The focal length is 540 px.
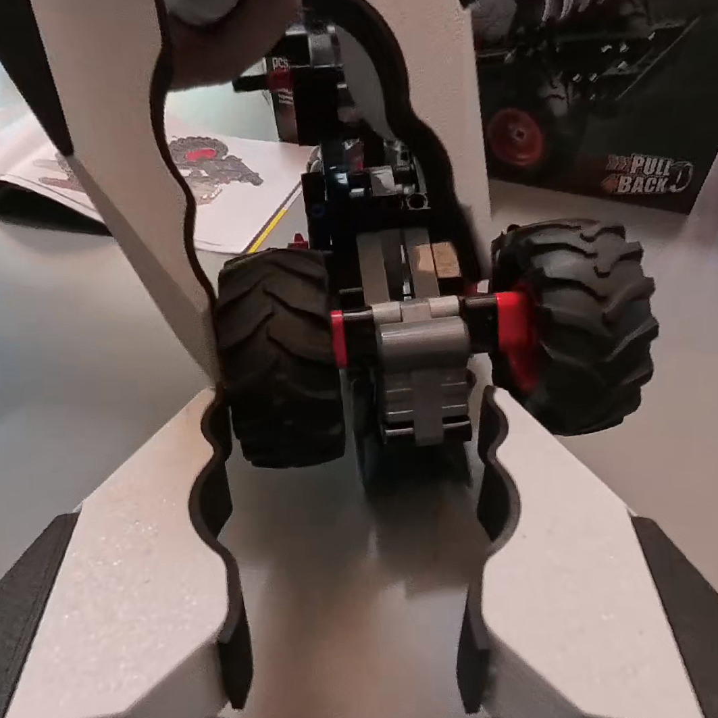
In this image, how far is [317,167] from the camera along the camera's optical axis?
0.193 metres

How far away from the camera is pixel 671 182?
304 mm

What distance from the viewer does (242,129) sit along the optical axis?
1.376 ft

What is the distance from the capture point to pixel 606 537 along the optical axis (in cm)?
8.2

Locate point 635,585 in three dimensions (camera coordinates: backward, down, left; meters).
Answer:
(-0.073, 0.033, -0.039)

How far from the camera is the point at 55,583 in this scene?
0.238ft

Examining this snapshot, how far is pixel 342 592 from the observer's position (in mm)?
170

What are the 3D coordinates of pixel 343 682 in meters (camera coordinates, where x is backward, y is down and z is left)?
(-0.150, 0.097, 0.005)

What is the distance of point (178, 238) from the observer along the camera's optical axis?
0.138 m

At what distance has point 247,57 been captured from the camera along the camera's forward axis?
18.6cm

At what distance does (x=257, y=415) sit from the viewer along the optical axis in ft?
0.399
